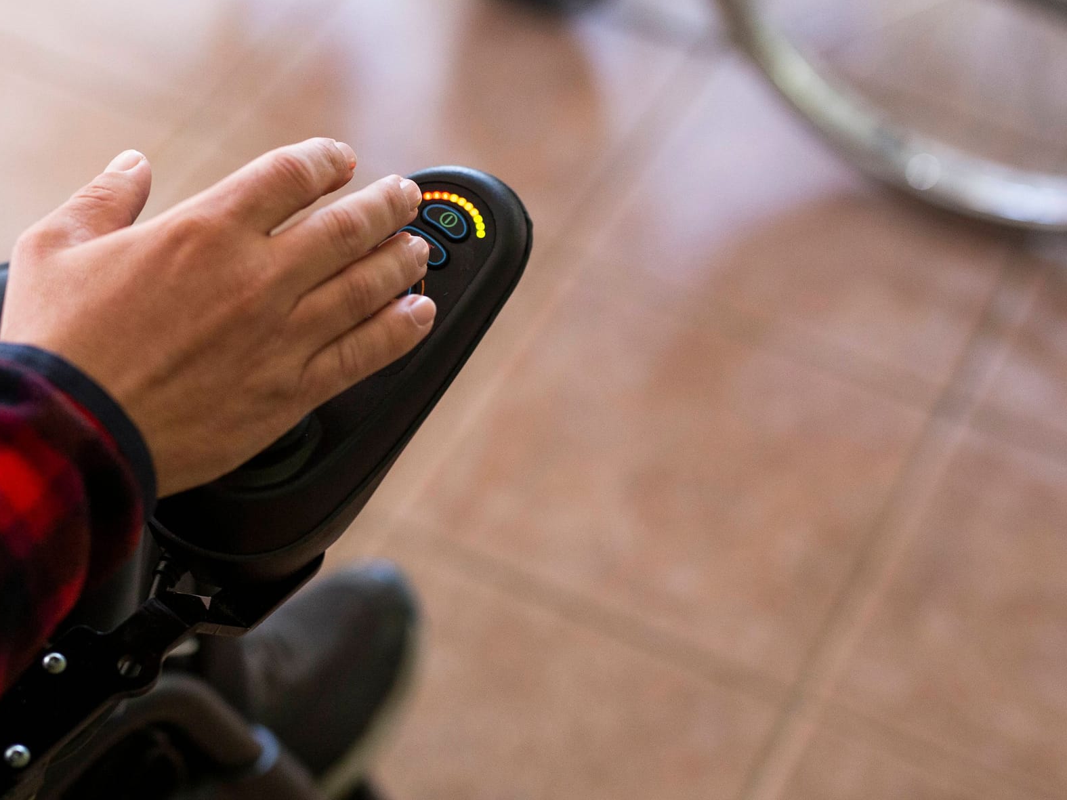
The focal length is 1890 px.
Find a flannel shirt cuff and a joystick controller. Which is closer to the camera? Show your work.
Flannel shirt cuff: pixel (88, 402), depth: about 62.8 cm
Joystick controller: pixel (365, 413), depth: about 70.5 cm
Depths: 62.8 < 70.5
Closer: flannel shirt cuff
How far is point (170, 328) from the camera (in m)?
0.65
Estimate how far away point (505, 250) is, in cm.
74.0
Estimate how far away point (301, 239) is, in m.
0.66
